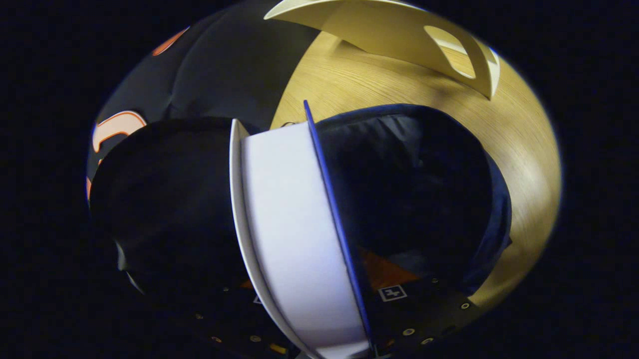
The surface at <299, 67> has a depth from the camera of 13.1 inches.
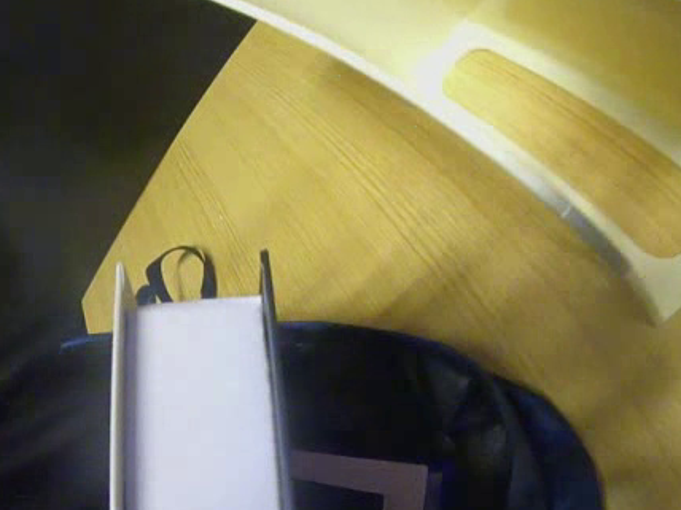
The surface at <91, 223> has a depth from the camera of 21.8 inches.
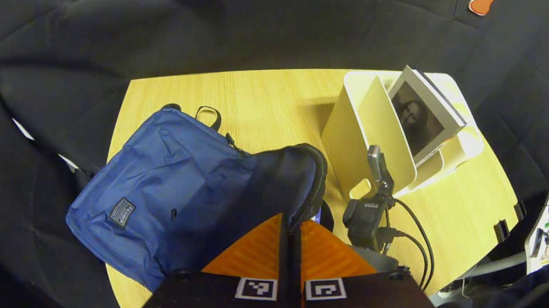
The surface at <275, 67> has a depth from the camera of 23.2 inches.
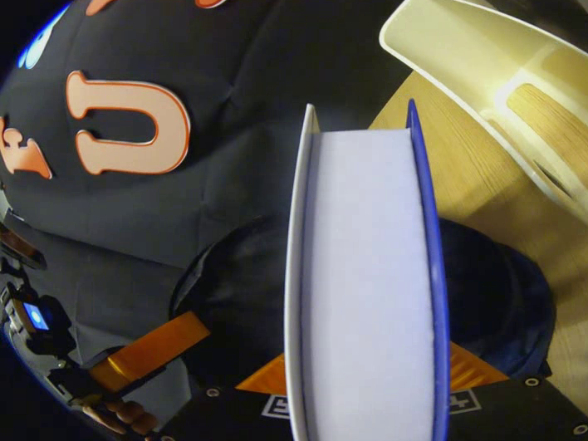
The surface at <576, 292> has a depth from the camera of 5.0 inches.
